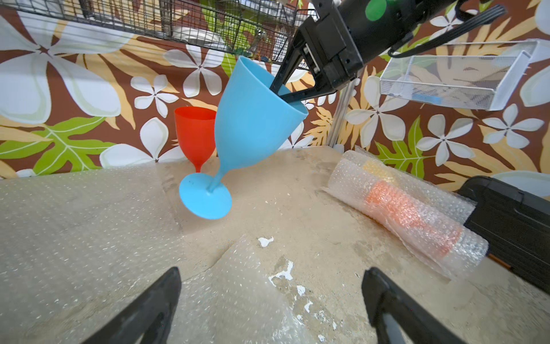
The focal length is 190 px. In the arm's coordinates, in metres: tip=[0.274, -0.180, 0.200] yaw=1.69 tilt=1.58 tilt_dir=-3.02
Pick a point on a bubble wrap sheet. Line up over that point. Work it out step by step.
Bubble wrap sheet: pixel (444, 244)
Where the gripper would land: below the image
Gap right in the image ≈ 0.354 m
Gap up in the image ≈ 0.206 m
Image right, in the arm's axes = (cos(yaw), sin(yaw)) = (cos(1.69), sin(1.69)) = (-0.119, 0.993)
Image up, in the arm's axes = (-sin(yaw), cos(yaw)) = (-0.993, -0.119)
Move = gap right × image right + gap up × image up = 0.354 × (-0.119, 0.993) + 0.206 × (-0.993, -0.119) = (-0.247, 0.327) m
Goal = tip + move = (0.274, -0.180) + (-0.247, 0.327) = (0.027, 0.147) m
Distance to move = √((-0.247)² + 0.327²) = 0.410 m
Already lined up (within 0.02 m)? 0.410 ≥ 0.02, so no
